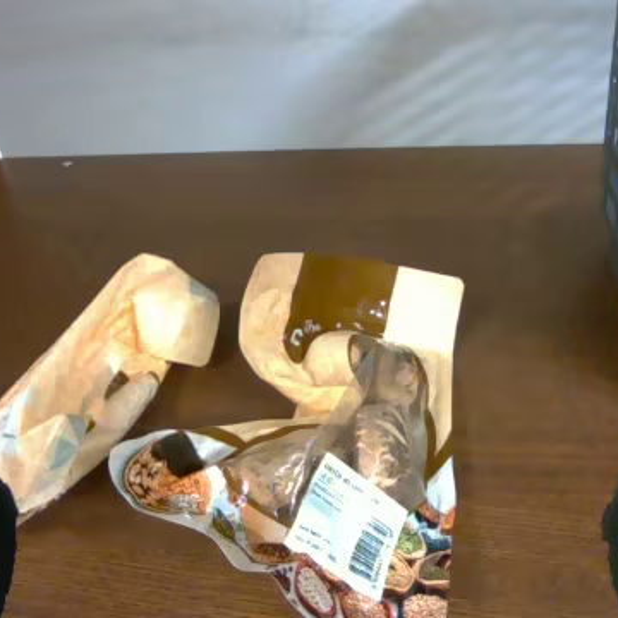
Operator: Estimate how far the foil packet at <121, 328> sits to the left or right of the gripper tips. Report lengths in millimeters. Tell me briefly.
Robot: 127 mm to the left.
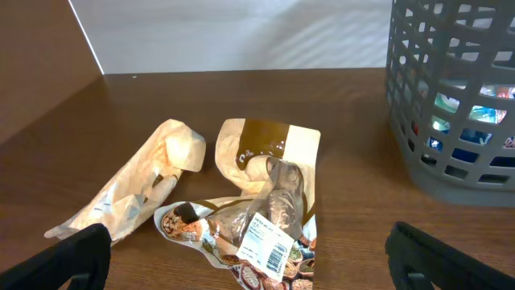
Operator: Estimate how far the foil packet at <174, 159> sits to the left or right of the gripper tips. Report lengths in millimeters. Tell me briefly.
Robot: 107 mm to the left.
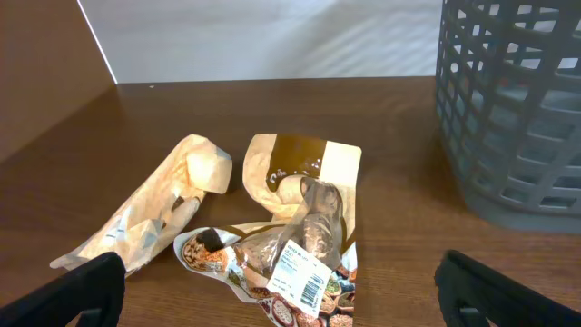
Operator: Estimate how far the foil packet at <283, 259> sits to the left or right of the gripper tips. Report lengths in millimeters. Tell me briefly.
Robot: 5 mm to the left.
